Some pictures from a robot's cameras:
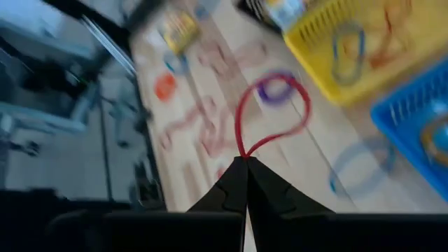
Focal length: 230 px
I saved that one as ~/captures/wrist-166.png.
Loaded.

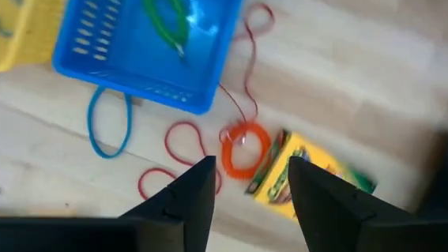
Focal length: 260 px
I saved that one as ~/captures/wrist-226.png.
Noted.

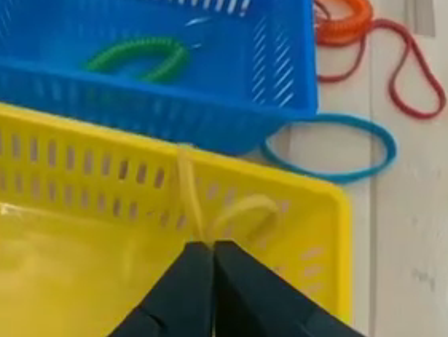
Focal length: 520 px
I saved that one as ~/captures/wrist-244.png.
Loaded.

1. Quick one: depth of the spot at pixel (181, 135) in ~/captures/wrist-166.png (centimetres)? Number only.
42.0
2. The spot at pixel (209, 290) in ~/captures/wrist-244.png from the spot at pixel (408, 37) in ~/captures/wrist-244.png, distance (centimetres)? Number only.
29.2
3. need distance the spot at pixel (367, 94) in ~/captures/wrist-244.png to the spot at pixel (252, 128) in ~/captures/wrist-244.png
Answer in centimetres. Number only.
11.4
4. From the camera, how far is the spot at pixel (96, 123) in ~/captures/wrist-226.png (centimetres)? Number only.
24.0
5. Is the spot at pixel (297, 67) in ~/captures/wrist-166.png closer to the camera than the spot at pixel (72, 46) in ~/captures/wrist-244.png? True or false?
false
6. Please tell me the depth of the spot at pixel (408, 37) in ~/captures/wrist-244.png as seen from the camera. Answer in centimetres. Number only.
33.1
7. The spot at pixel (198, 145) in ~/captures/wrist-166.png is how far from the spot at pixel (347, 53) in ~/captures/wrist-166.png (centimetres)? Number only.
25.7
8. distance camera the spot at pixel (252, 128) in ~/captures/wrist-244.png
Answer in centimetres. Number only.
21.5
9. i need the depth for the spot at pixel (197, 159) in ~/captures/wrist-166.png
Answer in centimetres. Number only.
38.6
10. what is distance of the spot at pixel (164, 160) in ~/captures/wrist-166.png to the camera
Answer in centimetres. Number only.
43.2
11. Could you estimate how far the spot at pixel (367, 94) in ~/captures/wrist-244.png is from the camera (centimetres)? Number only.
30.2
